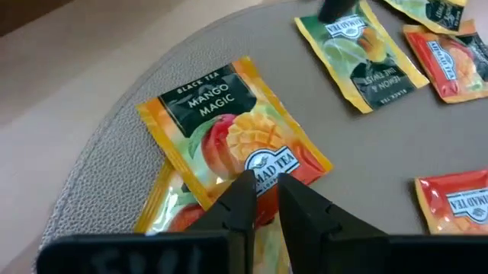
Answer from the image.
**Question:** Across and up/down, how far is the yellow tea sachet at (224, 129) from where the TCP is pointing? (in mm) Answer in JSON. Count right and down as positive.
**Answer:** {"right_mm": -20, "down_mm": -20}

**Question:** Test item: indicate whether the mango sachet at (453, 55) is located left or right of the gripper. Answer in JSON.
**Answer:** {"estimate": "right"}

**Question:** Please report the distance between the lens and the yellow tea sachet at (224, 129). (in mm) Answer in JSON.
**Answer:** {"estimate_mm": 117}

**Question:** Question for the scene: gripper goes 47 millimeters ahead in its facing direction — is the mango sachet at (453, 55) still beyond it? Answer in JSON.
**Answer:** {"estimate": true}

